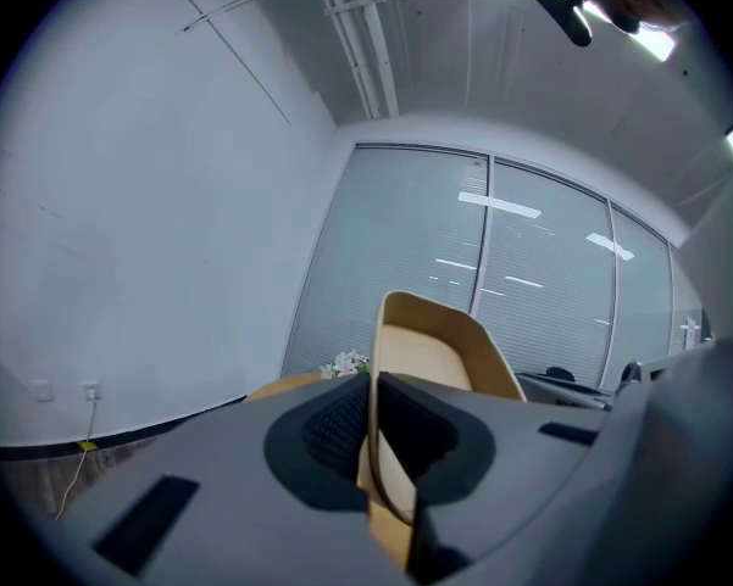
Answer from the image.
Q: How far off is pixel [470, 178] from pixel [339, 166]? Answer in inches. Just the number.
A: 36
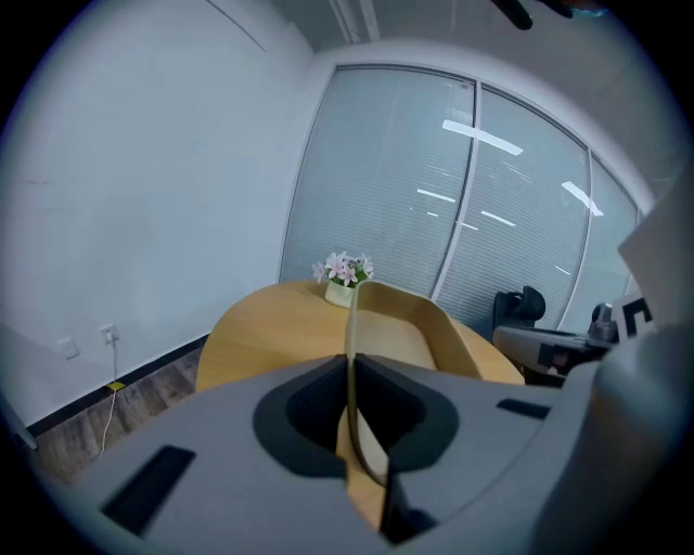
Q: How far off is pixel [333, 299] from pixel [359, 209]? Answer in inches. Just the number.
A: 24
